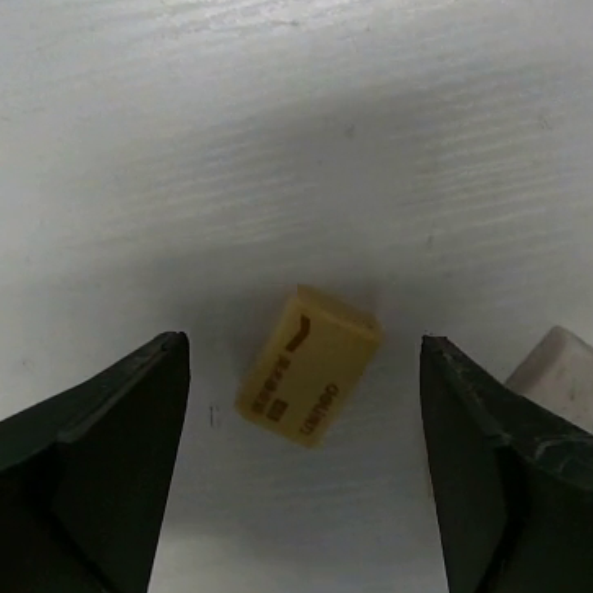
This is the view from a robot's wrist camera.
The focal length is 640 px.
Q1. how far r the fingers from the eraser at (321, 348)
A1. 0.3 inches

